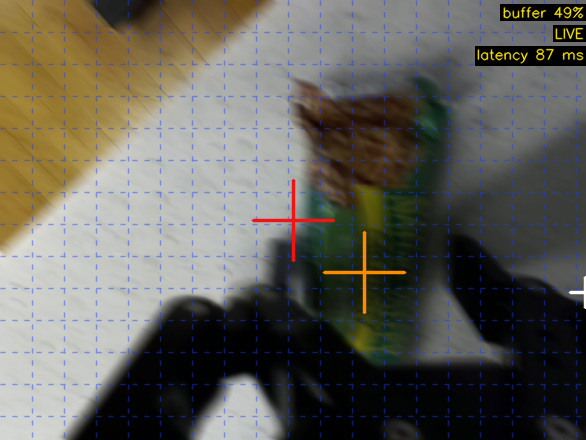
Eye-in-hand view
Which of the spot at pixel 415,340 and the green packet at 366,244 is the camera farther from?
the spot at pixel 415,340
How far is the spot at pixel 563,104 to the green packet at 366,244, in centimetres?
8.1 centimeters
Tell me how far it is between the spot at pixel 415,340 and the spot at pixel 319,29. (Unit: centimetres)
12.5 centimeters
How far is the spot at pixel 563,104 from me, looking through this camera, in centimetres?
14.9 centimeters
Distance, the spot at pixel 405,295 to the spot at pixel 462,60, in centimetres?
7.9 centimeters
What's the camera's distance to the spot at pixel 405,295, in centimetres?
15.0 centimeters
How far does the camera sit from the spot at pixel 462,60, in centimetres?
14.5 centimeters
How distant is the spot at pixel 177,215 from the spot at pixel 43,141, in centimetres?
105.7 centimeters
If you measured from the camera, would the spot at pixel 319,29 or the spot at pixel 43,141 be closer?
the spot at pixel 319,29
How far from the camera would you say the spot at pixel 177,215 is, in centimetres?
16.8 centimeters
